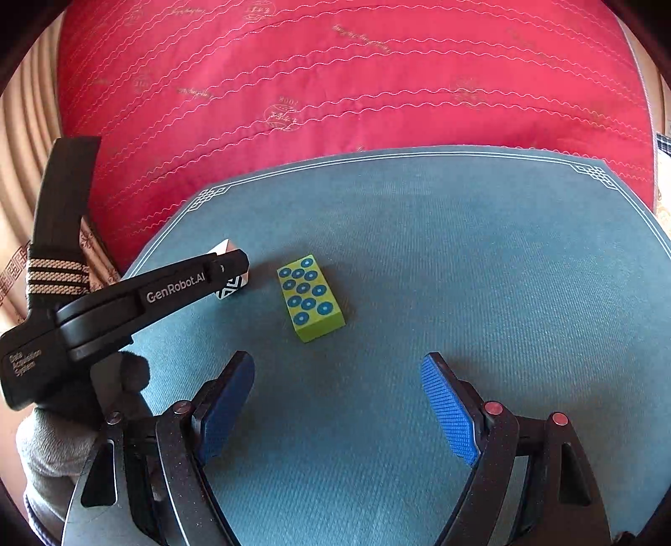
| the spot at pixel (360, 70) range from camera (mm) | 307 |
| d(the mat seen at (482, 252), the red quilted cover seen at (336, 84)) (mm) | 363 |
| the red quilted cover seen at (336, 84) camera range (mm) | 330 |
